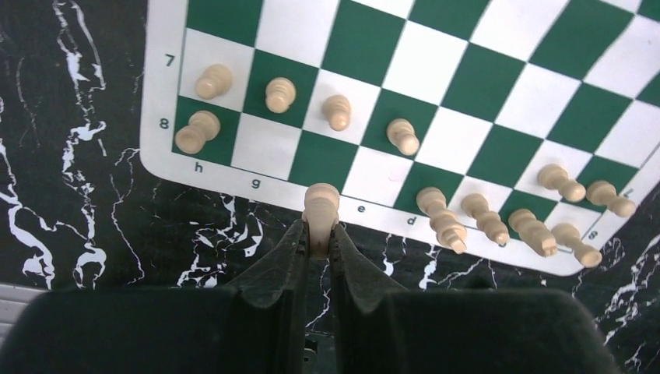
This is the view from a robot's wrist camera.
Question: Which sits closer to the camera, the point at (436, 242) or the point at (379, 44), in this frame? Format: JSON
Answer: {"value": "point at (379, 44)"}

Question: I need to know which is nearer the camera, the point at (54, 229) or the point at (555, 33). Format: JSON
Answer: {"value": "point at (555, 33)"}

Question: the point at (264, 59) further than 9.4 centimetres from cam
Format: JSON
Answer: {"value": true}

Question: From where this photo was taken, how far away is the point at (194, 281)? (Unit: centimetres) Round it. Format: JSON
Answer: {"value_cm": 26}

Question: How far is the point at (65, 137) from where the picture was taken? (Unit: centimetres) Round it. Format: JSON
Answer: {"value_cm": 20}

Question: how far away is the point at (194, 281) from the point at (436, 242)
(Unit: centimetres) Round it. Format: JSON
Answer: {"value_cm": 19}

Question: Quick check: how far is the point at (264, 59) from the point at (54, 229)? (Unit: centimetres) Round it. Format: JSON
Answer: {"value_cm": 20}

